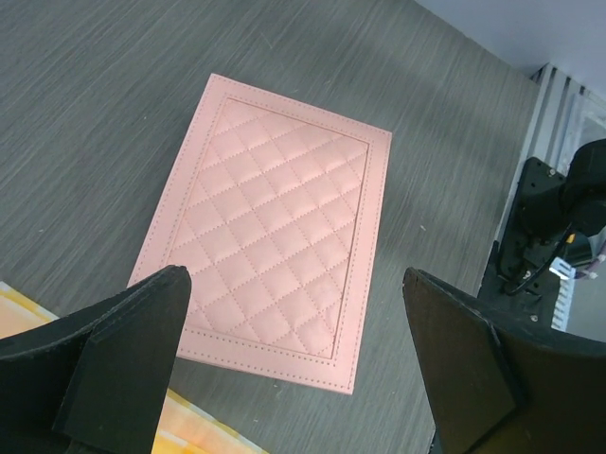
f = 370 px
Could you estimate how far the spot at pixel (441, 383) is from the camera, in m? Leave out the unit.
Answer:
0.110
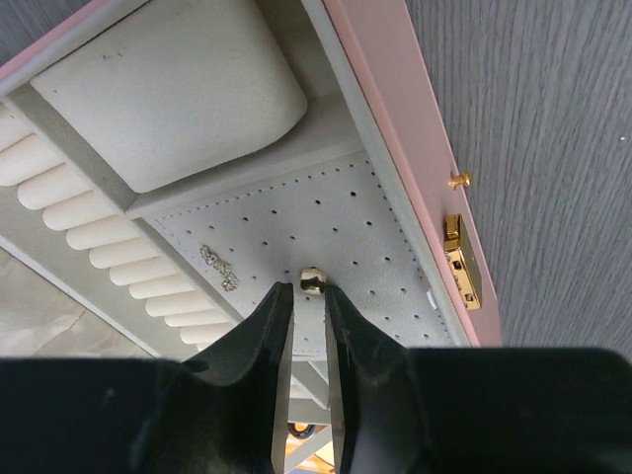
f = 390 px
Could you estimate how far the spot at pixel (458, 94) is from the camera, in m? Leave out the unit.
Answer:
0.158
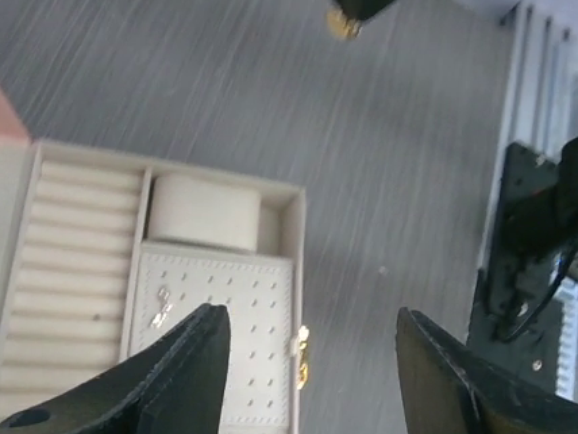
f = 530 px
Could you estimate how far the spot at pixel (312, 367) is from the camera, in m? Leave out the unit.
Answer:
0.410
